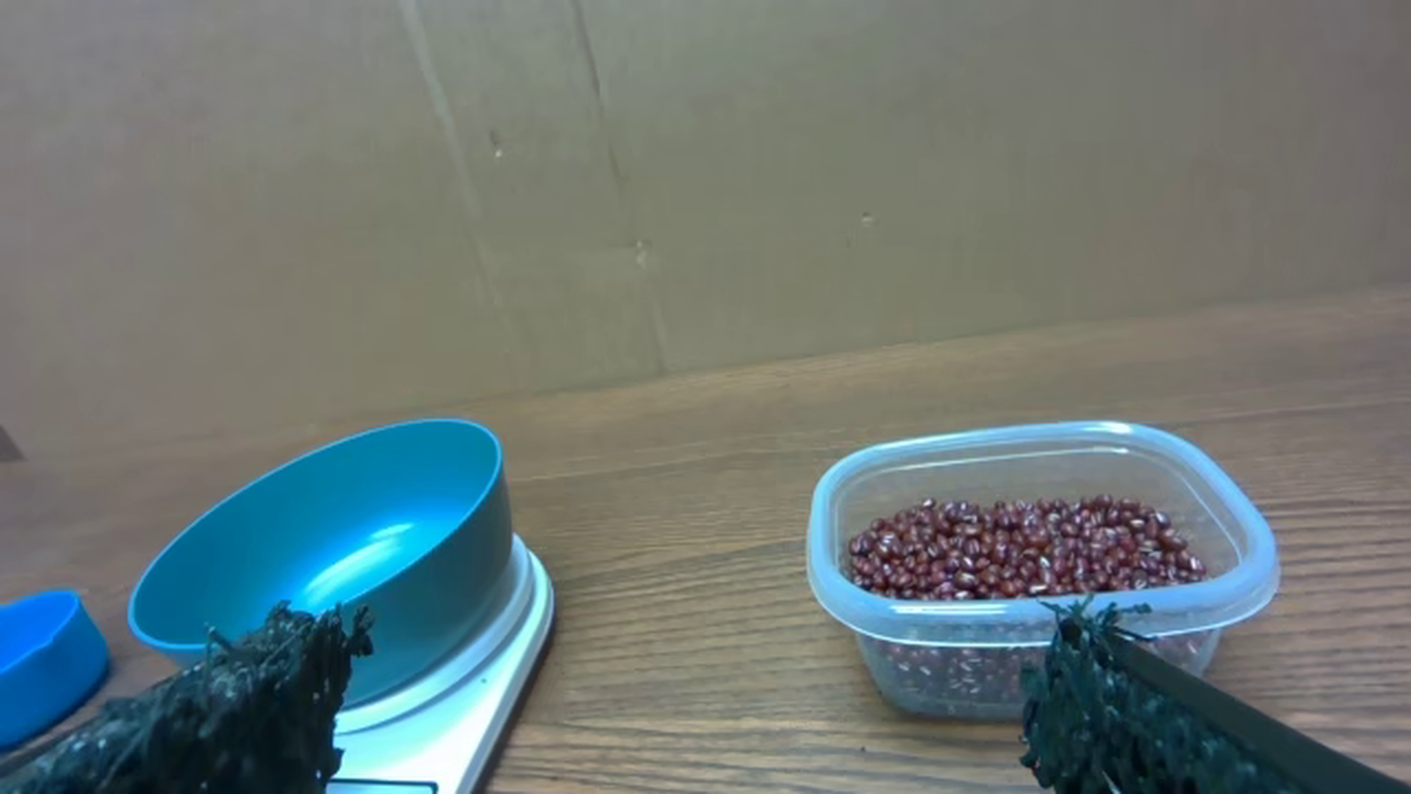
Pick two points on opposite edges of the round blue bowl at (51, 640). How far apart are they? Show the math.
Real size ≈ 7.8 cm
Opposite edges: (54, 592), (54, 722)
Size in pixels = 722 - 592 = 130 px
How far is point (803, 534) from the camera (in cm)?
41.0
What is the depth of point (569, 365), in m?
0.671
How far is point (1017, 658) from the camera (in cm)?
24.5
